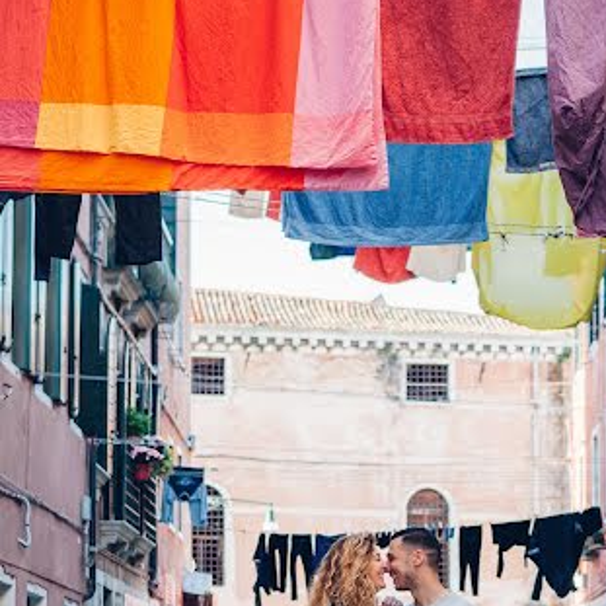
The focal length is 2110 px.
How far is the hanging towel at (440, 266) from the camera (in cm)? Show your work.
Opposite edges: (406, 264), (466, 264)
True size ≈ 40.5 cm
Size in the image = 466 - 406 = 60 px
Distance from the camera = focal length · true size / size in the image = 2110 · 40.5 / 60 = 1424.2 cm
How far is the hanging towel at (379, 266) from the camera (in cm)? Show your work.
Opposite edges: (353, 265), (407, 265)
True size ≈ 35.6 cm
Size in the image = 407 - 353 = 54 px
Distance from the camera = focal length · true size / size in the image = 2110 · 35.6 / 54 = 1391.0 cm
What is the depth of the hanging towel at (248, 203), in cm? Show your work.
Opposite edges: (228, 204), (268, 204)
True size ≈ 26.6 cm
Size in the image = 268 - 228 = 40 px
Distance from the camera = focal length · true size / size in the image = 2110 · 26.6 / 40 = 1403.2 cm
